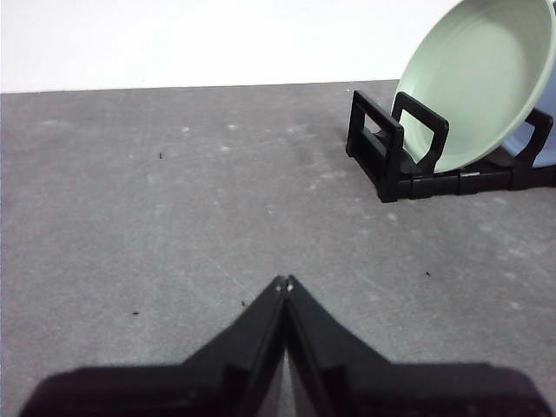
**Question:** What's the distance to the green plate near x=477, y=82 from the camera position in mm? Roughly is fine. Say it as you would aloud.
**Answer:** four hundred ten millimetres

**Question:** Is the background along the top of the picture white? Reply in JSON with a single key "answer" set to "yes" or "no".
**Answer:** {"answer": "yes"}

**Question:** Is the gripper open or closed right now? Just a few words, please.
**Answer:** It looks closed.

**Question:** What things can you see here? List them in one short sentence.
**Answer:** I can see a pale green plate and a blue plate in a black rack on a grey surface, with a dark gripper in front.

